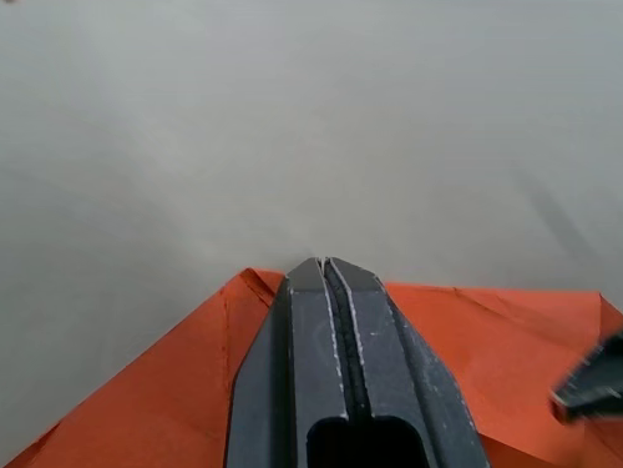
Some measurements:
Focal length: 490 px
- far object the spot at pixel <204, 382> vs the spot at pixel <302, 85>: the spot at pixel <302, 85>
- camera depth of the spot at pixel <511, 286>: 12.2 cm
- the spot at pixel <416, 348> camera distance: 6.9 cm
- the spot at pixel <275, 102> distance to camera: 13.1 cm
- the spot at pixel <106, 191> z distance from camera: 10.2 cm
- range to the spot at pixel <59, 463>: 7.0 cm
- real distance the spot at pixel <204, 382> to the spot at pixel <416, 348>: 3.6 cm
